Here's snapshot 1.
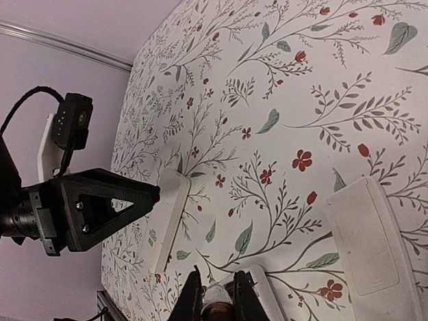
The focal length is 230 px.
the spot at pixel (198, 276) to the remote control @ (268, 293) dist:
3.7 inches
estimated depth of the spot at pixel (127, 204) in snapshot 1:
17.4 inches
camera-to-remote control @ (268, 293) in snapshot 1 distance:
5.8 inches
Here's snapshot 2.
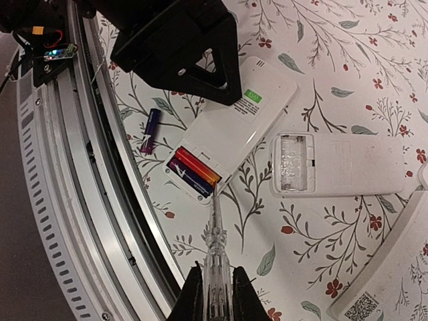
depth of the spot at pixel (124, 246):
7.8 inches
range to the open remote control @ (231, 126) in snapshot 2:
7.4 inches
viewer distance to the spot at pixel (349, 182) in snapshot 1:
5.2 inches
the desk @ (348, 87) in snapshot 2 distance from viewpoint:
7.8 inches
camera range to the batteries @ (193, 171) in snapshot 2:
7.4 inches
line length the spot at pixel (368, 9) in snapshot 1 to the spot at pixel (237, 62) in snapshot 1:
6.1 inches
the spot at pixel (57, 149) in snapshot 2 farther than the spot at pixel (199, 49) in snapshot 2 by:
3.8 inches
